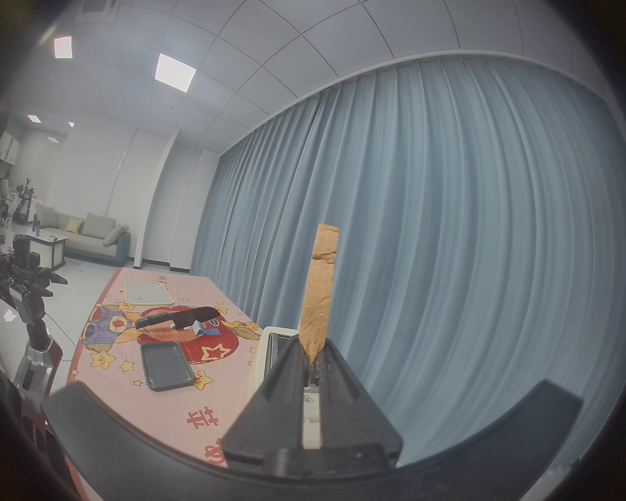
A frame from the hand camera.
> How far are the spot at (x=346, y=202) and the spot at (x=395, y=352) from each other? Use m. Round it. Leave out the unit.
0.90
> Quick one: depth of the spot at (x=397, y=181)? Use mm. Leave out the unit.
866
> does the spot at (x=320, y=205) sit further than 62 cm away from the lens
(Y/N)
Y
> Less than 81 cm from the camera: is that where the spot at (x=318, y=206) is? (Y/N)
N
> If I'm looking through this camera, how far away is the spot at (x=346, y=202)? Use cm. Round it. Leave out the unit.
105
